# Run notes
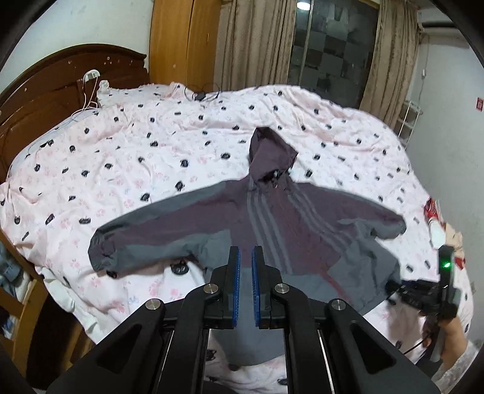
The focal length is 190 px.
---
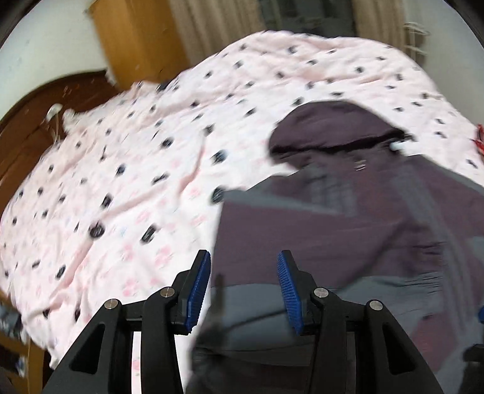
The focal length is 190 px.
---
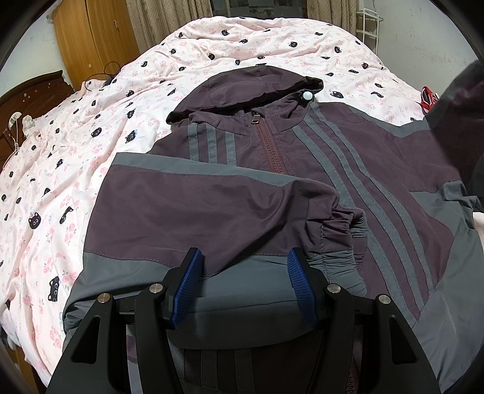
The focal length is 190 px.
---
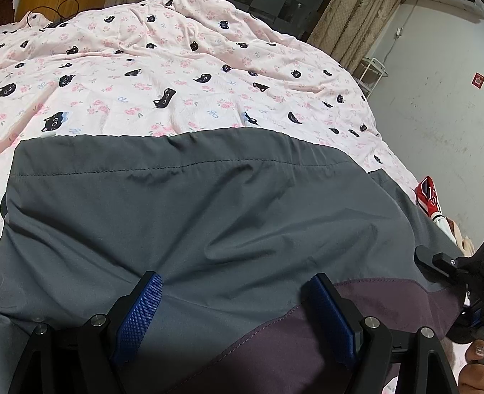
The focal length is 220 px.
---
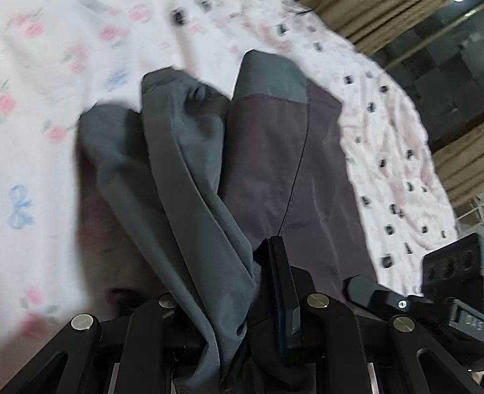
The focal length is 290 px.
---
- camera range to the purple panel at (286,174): 5.6 inches
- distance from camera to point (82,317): 2.8 inches
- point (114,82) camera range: 6.2 inches
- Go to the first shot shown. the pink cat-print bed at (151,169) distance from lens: 18.5 inches
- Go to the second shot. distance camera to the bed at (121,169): 16.2 inches
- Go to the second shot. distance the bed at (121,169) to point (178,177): 8.7 inches
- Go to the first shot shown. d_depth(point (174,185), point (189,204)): 3.3 inches
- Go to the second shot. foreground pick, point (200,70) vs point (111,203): point (111,203)
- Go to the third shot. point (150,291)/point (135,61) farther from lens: point (135,61)
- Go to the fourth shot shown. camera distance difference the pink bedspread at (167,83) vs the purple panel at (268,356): 8.2 inches
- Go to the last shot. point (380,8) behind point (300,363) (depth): 53.5 inches
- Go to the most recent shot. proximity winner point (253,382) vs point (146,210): point (253,382)
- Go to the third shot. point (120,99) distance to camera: 19.4 inches
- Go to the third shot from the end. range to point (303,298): 3.1 inches
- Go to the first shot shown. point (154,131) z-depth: 26.3 inches
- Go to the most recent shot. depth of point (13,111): 3.7 inches
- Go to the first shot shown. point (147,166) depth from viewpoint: 18.8 inches
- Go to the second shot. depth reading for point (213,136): 16.1 inches
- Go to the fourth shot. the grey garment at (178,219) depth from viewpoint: 4.3 inches
